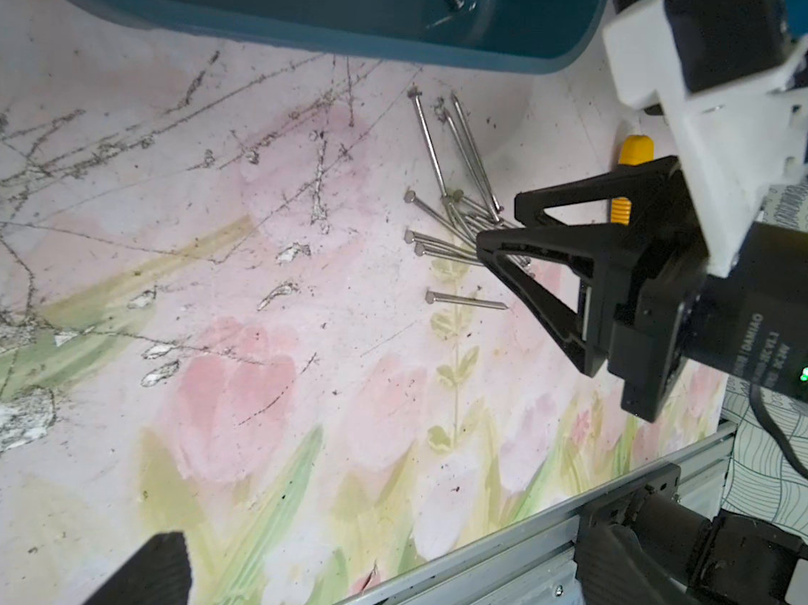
(1) How distant is the nail at pixel (434, 294) from the gripper fingertips? Give it in m. Roughly is fine. Digits only.
Solution: 0.20
